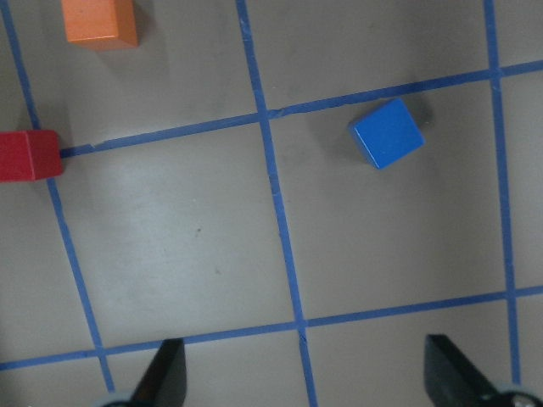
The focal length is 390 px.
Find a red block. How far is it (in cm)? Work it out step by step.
Location: (29, 152)
Edge pixels: (29, 130), (31, 179)
Size in pixels = sqrt((31 - 29)^2 + (179 - 130)^2) = 49 px
Actual size ≈ 4.8 cm
Depth = focal length * actual size / size in pixels = 390 * 4.8 / 49 = 38.2 cm
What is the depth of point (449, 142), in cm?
40.9
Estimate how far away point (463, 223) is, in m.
0.426
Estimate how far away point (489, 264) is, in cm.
43.3
